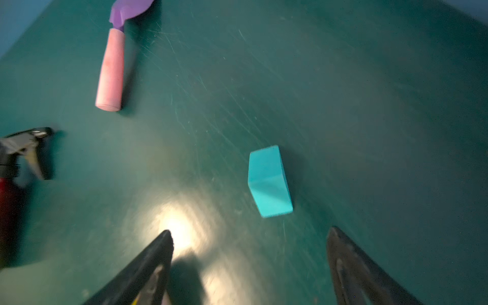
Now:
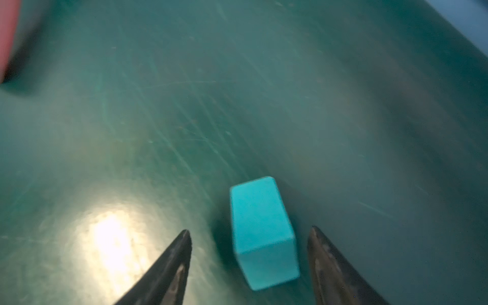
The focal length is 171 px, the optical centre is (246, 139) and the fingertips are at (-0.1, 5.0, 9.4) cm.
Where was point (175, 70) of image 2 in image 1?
[216, 81]
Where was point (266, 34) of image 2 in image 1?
[276, 42]
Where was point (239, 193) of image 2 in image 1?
[254, 155]
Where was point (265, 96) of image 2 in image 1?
[279, 88]
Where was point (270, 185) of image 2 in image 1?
[275, 150]
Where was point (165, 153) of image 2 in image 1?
[216, 137]
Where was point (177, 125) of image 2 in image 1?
[221, 118]
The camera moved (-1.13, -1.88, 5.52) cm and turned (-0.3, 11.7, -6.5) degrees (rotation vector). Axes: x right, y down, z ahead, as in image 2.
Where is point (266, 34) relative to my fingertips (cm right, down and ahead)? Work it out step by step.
Match in image 1: (276, 42)
Lens distortion: small
With the camera's turn undone = (276, 42) rotated by (0.3, -11.7, 6.5) degrees = (251, 45)
Parallax in x = 251 − 266 = -15 px
Pixels from centre = 251 − 246 = 5 px
Depth = (focal length × move right − pixels from centre × move ahead) / parallax = (171 × (-1.13) − 5 × 5.52) / (-15) = (-193.23 − 27.6) / (-15) = -220.83 / (-15) = 14.7 cm
Right of the camera ≈ 1.7 cm
Down from the camera ≈ -8.4 cm
From the fingertips = (right, down, depth) − fingertips = (1.7, -8.4, 14.7) − (-0.1, 5.0, 9.4) = (1.8, -13.4, 5.3) cm
Between the fingers? no
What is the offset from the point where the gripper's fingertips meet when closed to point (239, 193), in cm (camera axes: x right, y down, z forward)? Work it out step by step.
Match in image 1: (254, 155)
Lens distortion: small
With the camera's turn undone = (254, 155) rotated by (0.3, -11.7, 6.5) degrees = (217, 153)
Parallax in y = 153 − 193 = -40 px
Pixels from centre = 153 − 139 = 14 px
Depth = (focal length × move down − pixels from centre × move ahead) / parallax = (171 × (-1.88) − 14 × 5.52) / (-40) = (-321.48 − 77.28) / (-40) = -398.76 / (-40) = 10.0 cm
Right of the camera ≈ -0.4 cm
Down from the camera ≈ 2.9 cm
From the fingertips = (right, down, depth) − fingertips = (-0.4, 2.9, 10.0) − (-0.1, 5.0, 9.4) = (-0.3, -2.1, 0.6) cm
Between the fingers? maybe
